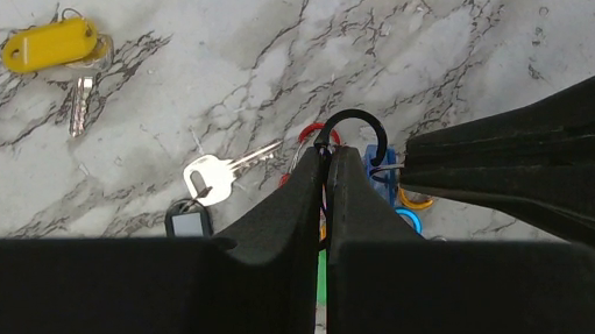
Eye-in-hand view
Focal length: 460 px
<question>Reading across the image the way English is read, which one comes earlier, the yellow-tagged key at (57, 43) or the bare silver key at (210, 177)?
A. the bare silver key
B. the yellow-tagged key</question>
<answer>B. the yellow-tagged key</answer>
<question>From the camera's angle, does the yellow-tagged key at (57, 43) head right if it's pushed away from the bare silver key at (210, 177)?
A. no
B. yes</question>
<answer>A. no</answer>
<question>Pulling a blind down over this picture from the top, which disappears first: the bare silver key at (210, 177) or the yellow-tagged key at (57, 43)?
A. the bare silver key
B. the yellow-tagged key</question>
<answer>B. the yellow-tagged key</answer>
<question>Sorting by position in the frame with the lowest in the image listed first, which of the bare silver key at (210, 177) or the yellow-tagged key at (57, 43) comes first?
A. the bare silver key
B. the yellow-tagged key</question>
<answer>A. the bare silver key</answer>
